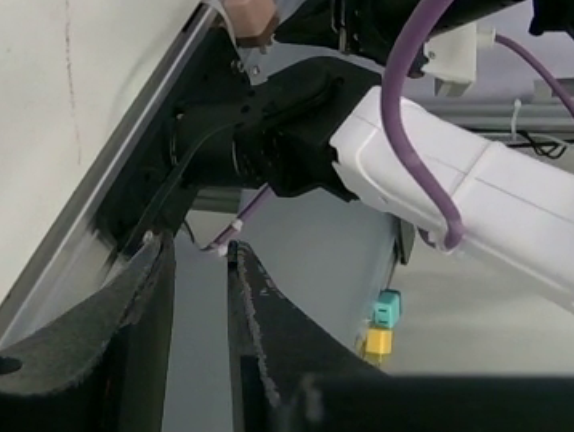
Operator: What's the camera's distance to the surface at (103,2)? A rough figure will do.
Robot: roughly 388 mm
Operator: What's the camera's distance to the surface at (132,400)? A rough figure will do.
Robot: roughly 78 mm
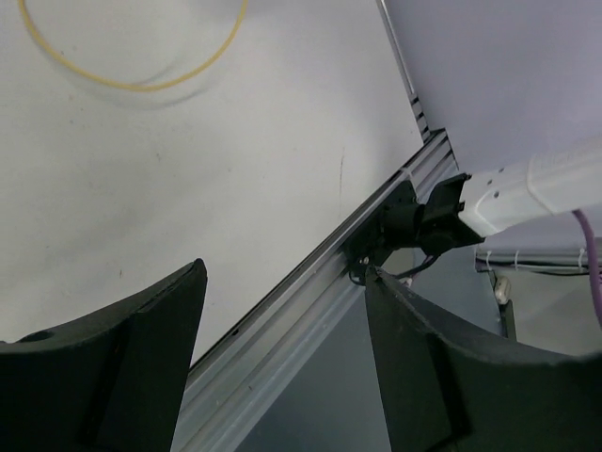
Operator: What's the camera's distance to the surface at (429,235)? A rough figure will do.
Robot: roughly 465 mm
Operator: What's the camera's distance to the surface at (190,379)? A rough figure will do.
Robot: roughly 344 mm
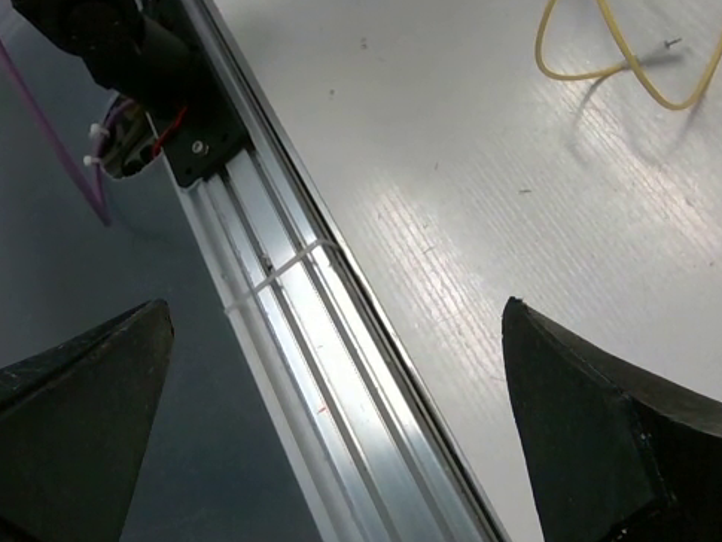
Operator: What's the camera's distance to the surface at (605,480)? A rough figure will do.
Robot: roughly 88 mm
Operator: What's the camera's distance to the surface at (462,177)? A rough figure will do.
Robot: roughly 351 mm
